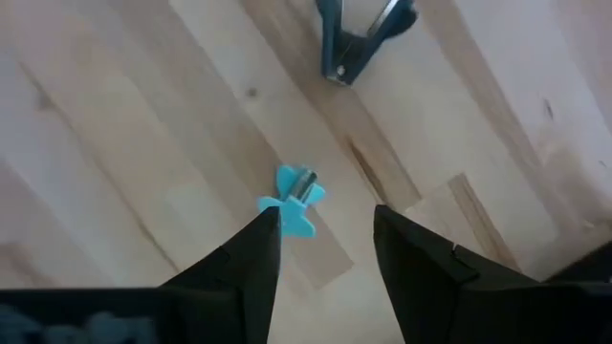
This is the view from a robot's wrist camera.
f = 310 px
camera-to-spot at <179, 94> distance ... 181mm.
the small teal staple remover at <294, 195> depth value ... 187mm.
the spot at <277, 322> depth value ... 207mm.
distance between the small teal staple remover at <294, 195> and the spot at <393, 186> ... 61mm.
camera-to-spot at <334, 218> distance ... 196mm.
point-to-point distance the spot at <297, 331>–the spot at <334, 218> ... 83mm.
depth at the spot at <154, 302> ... 35mm.
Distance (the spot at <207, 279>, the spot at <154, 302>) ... 25mm.
